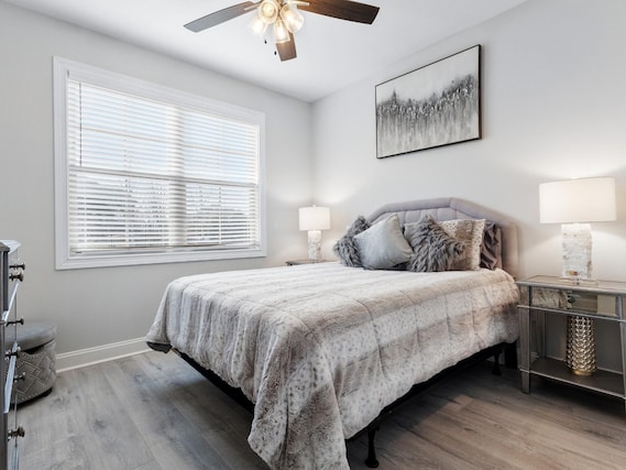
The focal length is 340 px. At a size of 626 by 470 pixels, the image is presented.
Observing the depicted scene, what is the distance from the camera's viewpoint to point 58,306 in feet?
8.49

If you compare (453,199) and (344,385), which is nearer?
(344,385)

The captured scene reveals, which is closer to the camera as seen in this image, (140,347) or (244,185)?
(140,347)

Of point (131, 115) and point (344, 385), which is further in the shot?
point (131, 115)

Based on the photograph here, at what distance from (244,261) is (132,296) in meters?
1.23

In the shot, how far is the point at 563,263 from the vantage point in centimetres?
231

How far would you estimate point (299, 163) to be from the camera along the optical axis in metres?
4.45

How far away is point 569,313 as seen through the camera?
2102 millimetres

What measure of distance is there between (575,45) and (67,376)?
14.6ft

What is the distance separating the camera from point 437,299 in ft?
6.35

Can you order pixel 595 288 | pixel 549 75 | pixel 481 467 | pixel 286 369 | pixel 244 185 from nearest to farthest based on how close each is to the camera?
pixel 286 369, pixel 481 467, pixel 595 288, pixel 549 75, pixel 244 185

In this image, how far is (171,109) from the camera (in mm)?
3282

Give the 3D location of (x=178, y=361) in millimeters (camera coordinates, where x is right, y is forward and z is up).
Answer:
(-1146, 2806, -1077)

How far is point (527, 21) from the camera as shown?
269cm

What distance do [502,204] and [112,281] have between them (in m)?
3.41

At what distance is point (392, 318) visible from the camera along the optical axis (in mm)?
1630

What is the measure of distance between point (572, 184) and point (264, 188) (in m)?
2.90

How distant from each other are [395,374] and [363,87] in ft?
10.9

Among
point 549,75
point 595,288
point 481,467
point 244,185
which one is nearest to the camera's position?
point 481,467

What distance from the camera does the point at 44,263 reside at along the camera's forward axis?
8.29 ft

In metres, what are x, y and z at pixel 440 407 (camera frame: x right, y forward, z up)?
(0.77, 2.07, -1.05)

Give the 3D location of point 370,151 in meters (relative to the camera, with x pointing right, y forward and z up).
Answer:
(0.65, 3.89, 0.96)

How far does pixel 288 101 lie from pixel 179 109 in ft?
4.90
